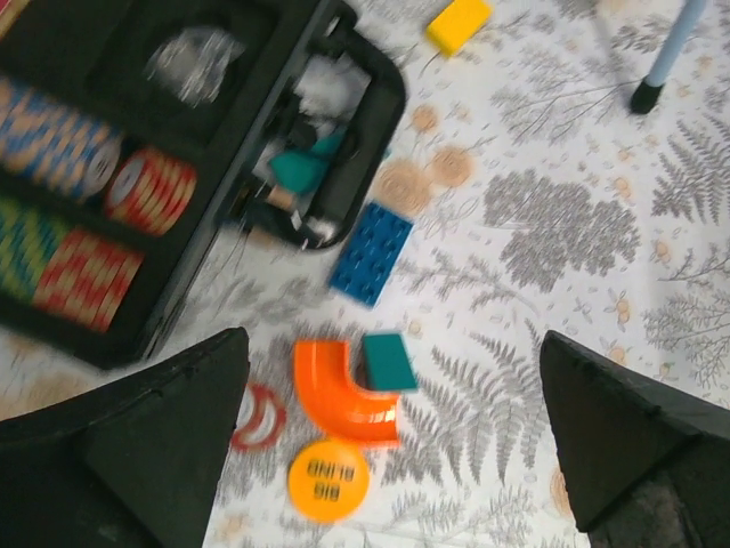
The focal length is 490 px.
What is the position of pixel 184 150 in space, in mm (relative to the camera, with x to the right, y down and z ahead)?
(-92, -63, 257)

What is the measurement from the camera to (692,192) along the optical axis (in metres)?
0.38

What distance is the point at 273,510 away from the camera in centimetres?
28.9

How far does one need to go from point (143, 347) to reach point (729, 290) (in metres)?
0.42

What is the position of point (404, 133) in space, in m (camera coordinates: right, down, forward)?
(0.028, -0.098, 0.341)

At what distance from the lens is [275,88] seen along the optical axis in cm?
27.3

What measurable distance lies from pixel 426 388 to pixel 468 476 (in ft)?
0.21

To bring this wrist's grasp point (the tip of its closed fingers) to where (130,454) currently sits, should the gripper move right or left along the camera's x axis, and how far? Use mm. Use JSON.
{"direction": "left", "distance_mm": 48}

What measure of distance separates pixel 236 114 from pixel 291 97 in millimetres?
31

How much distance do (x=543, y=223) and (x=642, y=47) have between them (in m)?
0.19

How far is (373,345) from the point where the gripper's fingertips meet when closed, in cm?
15.9

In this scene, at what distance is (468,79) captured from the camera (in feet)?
1.17

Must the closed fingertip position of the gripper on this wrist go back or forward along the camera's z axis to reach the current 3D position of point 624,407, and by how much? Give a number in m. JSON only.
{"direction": "back", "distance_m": 0.060}

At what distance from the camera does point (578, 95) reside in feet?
1.23

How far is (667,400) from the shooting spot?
8.6 centimetres

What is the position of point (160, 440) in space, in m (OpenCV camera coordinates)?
(-0.039, 0.032, 0.097)

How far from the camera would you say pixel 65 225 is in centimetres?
24.0

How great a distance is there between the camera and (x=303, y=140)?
0.30m

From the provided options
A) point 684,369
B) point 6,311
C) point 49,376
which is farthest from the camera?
point 684,369

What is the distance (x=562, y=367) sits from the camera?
12.3cm

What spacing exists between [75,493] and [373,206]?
0.857 ft

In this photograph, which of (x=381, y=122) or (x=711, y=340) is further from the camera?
(x=711, y=340)

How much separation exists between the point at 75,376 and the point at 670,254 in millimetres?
417

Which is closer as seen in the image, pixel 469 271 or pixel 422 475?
pixel 422 475

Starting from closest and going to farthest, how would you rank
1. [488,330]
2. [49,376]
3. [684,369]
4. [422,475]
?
[49,376] < [422,475] < [488,330] < [684,369]

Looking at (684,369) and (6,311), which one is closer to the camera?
(6,311)

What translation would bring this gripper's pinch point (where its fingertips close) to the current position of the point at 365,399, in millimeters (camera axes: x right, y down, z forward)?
(-7, 55, 147)
